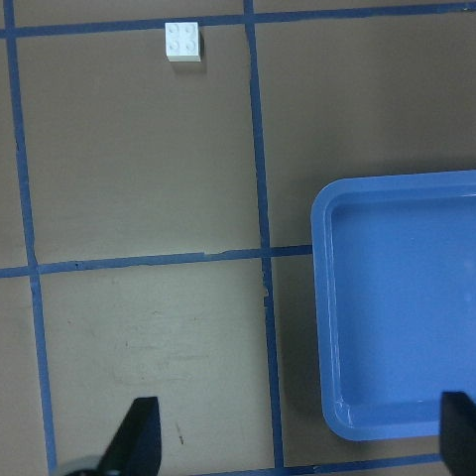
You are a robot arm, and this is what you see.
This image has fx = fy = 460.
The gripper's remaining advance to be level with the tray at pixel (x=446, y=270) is 33 centimetres.
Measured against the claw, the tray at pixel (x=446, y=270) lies right.
